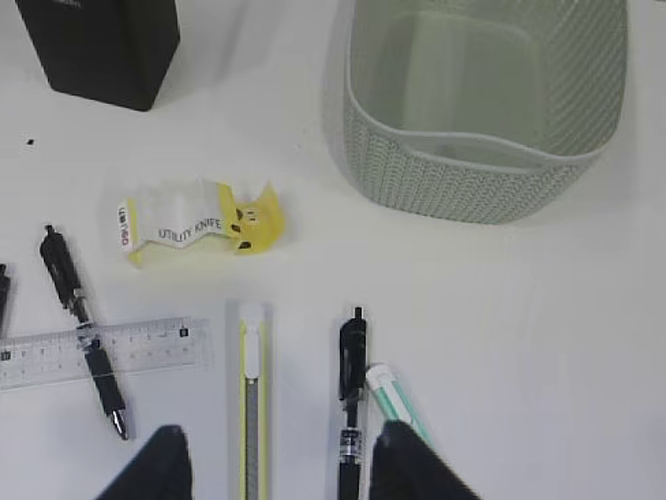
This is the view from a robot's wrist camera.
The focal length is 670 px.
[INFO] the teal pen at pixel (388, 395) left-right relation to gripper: right
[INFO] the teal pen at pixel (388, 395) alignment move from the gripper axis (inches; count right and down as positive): (2.6, 5.0)
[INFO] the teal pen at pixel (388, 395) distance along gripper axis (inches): 8.5
